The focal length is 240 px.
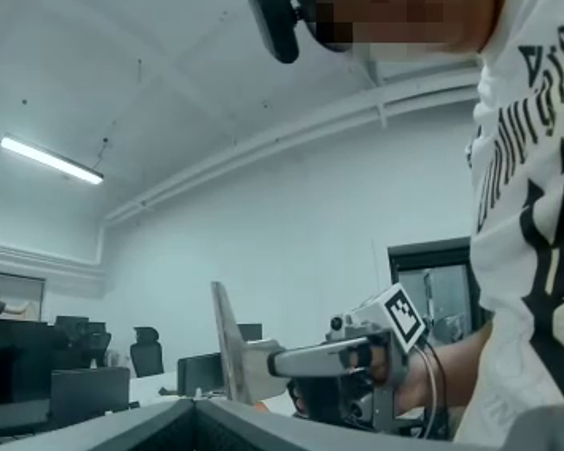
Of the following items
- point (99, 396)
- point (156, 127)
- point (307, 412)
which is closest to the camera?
point (307, 412)

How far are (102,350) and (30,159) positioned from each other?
2.91 m

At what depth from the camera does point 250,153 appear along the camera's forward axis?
8.197ft

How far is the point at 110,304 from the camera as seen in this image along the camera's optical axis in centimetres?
306.7

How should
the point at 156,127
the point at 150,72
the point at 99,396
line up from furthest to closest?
the point at 156,127, the point at 150,72, the point at 99,396

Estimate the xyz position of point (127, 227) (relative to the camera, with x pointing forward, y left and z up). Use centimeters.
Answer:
(347.5, 251.2, 6.2)

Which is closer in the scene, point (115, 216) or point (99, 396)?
point (99, 396)

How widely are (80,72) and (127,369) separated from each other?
260.1 centimetres

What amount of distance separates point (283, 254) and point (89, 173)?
2256 mm

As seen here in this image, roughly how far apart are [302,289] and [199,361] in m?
1.18

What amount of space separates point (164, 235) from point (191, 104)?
172.7 centimetres

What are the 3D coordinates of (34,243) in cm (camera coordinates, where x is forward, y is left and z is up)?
(231.3, 354.8, -5.3)

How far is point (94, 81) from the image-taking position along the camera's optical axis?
70.39 inches

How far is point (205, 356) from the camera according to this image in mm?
1304

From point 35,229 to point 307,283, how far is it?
3.86m

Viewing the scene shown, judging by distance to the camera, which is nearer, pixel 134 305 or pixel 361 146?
pixel 361 146

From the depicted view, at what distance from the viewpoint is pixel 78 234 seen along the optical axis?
3.04 meters

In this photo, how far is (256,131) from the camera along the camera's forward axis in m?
2.94

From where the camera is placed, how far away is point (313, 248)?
227.7cm

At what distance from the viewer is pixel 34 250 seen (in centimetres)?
200.2

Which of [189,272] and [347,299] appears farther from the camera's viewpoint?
[189,272]

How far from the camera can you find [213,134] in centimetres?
285.9

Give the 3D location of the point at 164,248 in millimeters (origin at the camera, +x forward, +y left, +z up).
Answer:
(2974, 1560, -268)
